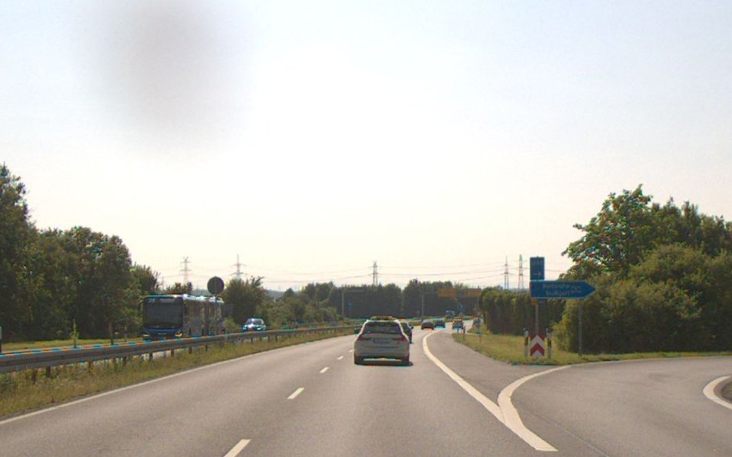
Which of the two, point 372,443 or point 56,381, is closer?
point 372,443

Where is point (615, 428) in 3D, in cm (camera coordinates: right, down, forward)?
(360, 276, 1841)

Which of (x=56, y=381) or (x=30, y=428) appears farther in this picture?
(x=56, y=381)

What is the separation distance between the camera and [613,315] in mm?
63128

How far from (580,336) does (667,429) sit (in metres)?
46.8

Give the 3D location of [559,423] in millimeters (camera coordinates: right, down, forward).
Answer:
(2902, 2796, 19201)

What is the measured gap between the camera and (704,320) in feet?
208

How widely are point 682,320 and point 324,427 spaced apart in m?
47.7

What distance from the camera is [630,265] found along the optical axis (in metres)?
73.8

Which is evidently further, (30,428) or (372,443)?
(30,428)

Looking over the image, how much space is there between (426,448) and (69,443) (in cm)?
431

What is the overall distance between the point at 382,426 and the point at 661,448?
171 inches

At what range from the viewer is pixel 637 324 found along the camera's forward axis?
2495 inches

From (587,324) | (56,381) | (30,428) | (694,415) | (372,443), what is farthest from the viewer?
(587,324)

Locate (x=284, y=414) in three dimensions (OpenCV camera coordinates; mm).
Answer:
(-1281, 2794, 20255)

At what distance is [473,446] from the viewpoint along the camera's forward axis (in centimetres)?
1558

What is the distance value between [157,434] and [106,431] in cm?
76

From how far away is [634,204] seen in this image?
75794mm

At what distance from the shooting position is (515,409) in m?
22.0

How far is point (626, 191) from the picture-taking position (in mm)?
76157

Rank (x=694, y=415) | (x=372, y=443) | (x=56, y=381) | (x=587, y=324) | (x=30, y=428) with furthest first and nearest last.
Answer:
(x=587, y=324), (x=56, y=381), (x=694, y=415), (x=30, y=428), (x=372, y=443)

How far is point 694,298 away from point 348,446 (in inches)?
2073

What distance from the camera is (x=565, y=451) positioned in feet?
49.3
